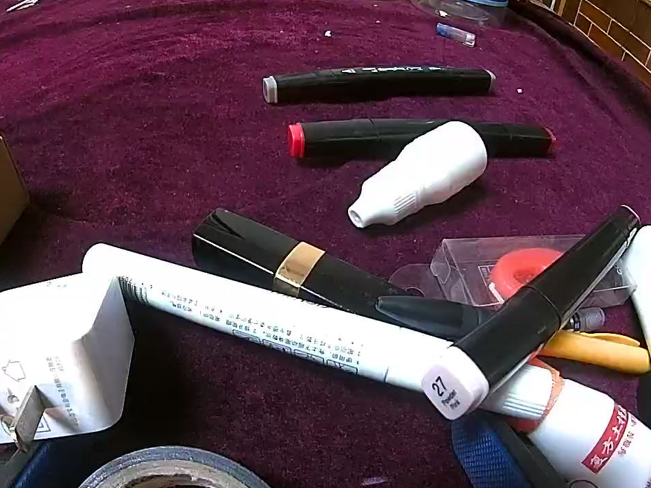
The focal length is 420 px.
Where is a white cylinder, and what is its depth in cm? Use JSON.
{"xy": [440, 162], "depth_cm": 14.2}
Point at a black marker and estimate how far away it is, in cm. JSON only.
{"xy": [337, 85], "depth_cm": 19.7}
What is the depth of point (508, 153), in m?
0.18
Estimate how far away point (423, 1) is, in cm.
30.4
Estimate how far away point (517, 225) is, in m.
0.15
